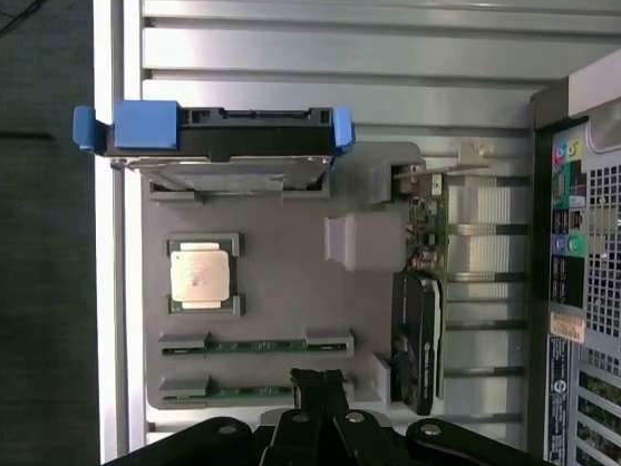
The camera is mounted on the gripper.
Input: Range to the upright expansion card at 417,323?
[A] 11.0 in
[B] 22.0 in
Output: A
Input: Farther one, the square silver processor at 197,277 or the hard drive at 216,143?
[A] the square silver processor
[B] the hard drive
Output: A
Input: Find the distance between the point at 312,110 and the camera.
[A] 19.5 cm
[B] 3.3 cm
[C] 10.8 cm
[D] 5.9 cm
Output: A
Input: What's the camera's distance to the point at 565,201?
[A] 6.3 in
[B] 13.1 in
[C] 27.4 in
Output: B
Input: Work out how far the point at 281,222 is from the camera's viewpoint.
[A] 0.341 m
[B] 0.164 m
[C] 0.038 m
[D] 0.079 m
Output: A
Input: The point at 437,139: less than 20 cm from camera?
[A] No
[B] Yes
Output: A
